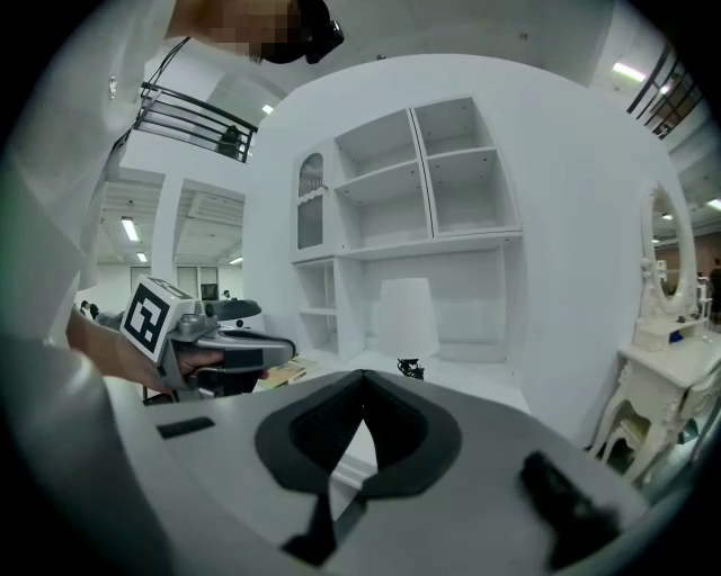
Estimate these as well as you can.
how far away is the spot at pixel (295, 304) from the spot at pixel (278, 282)
(in millimetres) Return JSON.
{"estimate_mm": 620}
Judge whether the spot at pixel (339, 177) lies more than 1800 millimeters away from the camera. Return JSON.
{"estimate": false}
Tell me the distance from the viewpoint to the spot at pixel (260, 189). (in millimetres) Return JSON.
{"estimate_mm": 1577}
